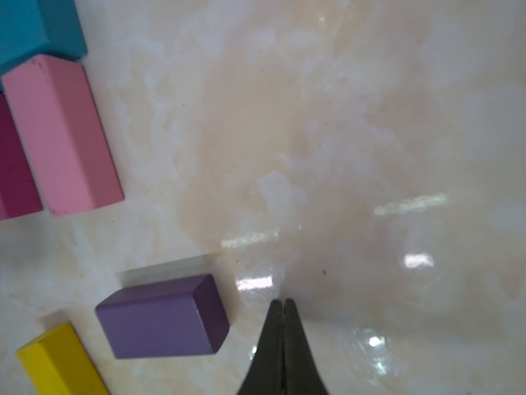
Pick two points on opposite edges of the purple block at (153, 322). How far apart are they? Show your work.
Actual size ≈ 5.9 cm
Endpoints: (104, 331), (224, 311)
Size in the image = √((224 - 104)² + (331 - 311)²) = 122 px
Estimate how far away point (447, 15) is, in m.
0.067
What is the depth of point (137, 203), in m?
0.107
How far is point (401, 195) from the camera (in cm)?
7.9
